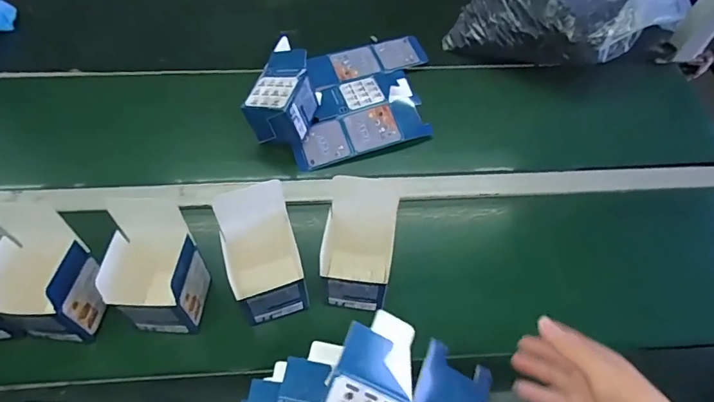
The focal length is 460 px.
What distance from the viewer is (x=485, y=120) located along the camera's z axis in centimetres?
100.8

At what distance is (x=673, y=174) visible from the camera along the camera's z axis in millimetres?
777

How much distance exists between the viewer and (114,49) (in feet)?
2.94

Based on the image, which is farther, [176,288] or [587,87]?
[587,87]

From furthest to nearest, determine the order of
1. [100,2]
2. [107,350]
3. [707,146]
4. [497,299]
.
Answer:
[100,2] → [707,146] → [497,299] → [107,350]

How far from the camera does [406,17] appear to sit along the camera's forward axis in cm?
94.9

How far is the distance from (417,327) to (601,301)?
30.7 centimetres

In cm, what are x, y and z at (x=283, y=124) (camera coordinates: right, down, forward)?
(-11.3, -11.8, 70.3)

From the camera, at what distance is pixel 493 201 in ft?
2.31

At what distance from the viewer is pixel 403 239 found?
704 millimetres

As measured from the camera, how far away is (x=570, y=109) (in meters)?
0.92

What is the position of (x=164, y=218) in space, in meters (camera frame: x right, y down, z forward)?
(-0.260, 0.024, 0.619)

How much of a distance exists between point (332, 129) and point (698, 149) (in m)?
0.64

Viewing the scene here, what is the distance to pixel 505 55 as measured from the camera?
0.84 meters

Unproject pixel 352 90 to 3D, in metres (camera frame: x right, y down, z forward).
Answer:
(-0.008, -0.191, 0.792)

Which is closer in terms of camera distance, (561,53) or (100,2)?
(561,53)

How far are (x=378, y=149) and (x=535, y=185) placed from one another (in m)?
0.27

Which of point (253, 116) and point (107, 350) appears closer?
point (107, 350)

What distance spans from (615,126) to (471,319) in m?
0.51

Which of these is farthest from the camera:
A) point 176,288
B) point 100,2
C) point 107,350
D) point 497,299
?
point 100,2

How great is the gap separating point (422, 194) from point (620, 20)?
1.421 ft

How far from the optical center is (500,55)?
846 millimetres

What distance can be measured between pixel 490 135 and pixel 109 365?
2.734ft
